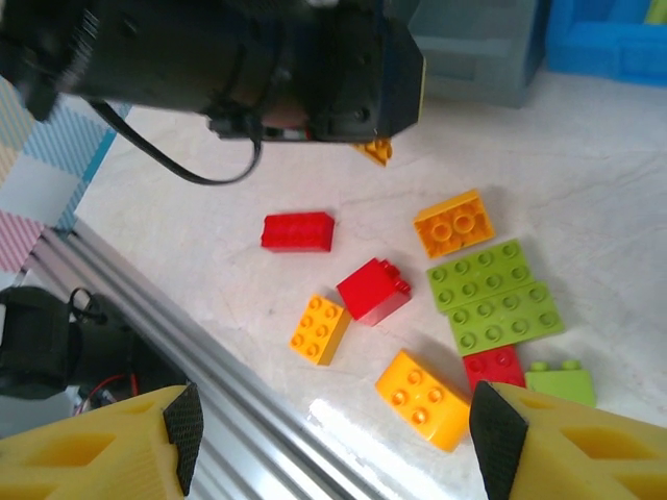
Q: Would moving the gripper to the right take it toward the red block near 373,292? (Y/N)
A: Y.
Q: Picture-wise, does getting the orange brick near 436,410 to the red block near 373,292 require moving it down or up?
A: up
Q: For the green brick near 515,317 to end up at the red block near 373,292, does it shift right or left?
A: left
Q: Is the red block near 373,292 to the left or right of the blue bin near 596,36 in the image?
A: left
Q: Quick check: is the gripper on the right side of the orange brick near 436,410? (Y/N)
A: N.
Q: If you start at the blue bin near 596,36 and move toward the green brick near 515,317 in the picture, do you go down or up?
A: down
Q: Does a 25 cm forward stroke of the gripper carry the fingertips past the orange brick near 436,410? (Y/N)
A: Y.
